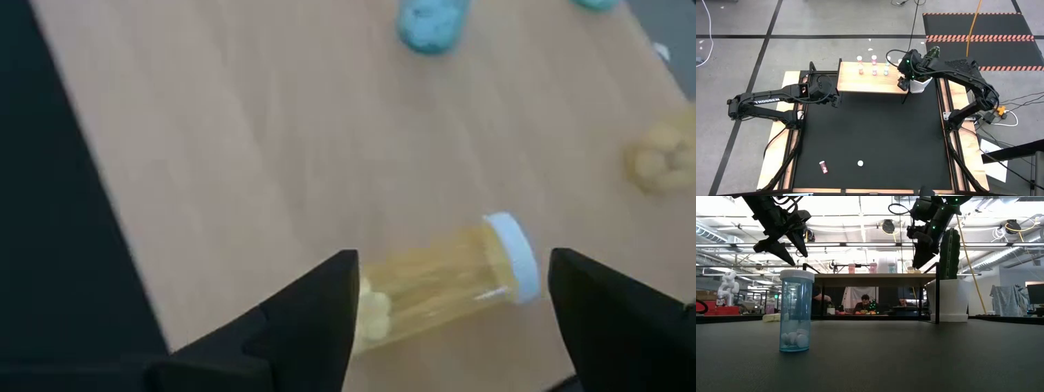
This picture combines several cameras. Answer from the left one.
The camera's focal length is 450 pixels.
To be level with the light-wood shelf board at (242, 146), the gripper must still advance 4.6 cm.
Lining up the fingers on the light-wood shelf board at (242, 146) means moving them 6.6 cm to the left and 1.8 cm up.
